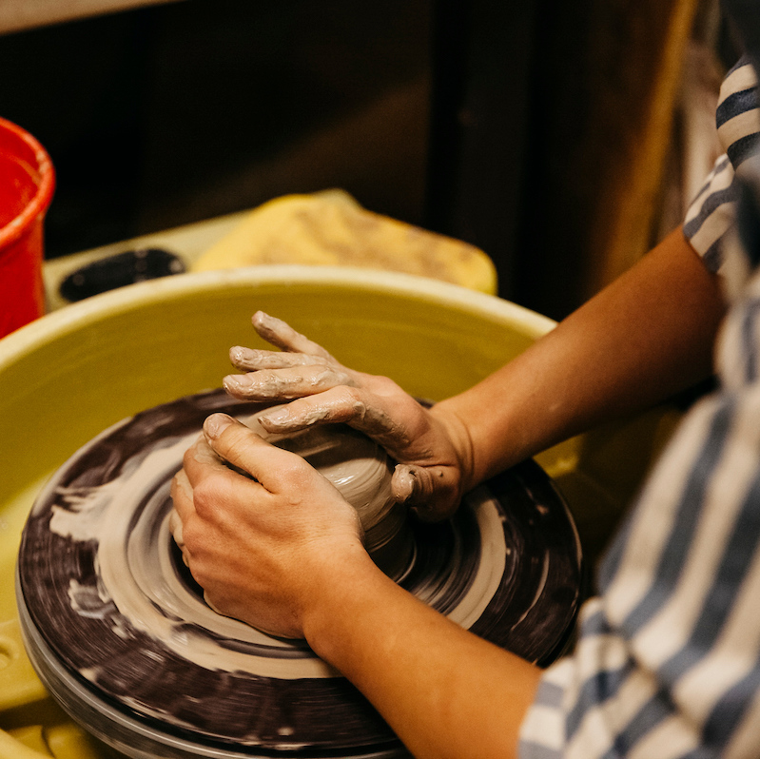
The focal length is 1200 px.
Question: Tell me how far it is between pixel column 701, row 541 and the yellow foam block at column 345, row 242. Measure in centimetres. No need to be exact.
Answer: 48 cm

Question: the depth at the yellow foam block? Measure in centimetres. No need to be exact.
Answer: 77 cm

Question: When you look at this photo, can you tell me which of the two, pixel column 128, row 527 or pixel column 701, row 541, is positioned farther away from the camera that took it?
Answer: Pixel column 128, row 527

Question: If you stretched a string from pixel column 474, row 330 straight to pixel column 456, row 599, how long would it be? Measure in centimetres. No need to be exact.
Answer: 18 cm

